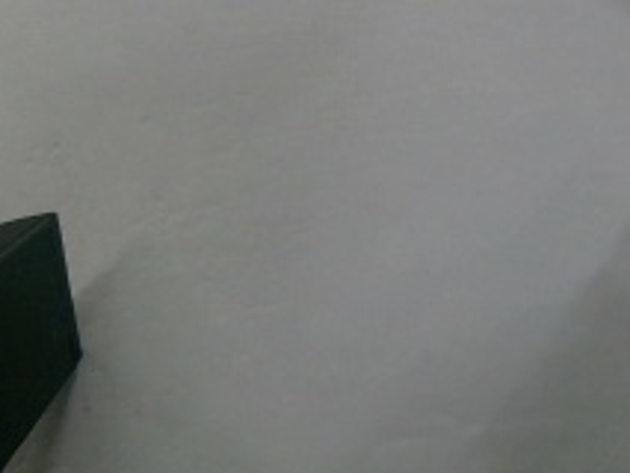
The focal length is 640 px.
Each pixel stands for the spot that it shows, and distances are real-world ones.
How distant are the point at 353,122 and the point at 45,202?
0.053 m

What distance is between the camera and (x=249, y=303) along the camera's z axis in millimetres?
99

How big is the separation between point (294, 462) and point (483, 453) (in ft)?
0.087

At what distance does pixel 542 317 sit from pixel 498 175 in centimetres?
2.6

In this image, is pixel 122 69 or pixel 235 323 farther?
pixel 122 69

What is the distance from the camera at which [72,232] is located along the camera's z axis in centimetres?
10.6

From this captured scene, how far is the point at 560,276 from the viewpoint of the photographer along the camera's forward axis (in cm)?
10.0

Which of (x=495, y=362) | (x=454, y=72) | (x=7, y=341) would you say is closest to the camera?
(x=7, y=341)

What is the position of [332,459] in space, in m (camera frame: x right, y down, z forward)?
(0.003, 0.031, 0.089)

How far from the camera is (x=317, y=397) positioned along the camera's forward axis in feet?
0.304

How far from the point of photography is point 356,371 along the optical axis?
9.4 centimetres

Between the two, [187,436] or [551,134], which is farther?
[551,134]

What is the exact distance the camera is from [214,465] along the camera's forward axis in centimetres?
8.9

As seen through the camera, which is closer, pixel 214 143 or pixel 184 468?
pixel 184 468

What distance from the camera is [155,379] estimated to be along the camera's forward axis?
0.095 m

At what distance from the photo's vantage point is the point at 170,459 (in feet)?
0.294

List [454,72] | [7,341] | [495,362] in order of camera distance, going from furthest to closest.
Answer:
[454,72] → [495,362] → [7,341]

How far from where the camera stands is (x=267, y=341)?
0.097 meters

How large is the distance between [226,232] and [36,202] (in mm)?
32

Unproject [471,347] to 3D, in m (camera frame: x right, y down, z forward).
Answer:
(0.024, 0.017, 0.095)

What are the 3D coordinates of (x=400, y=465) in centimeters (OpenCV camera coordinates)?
(1.2, 3.2, 8.8)
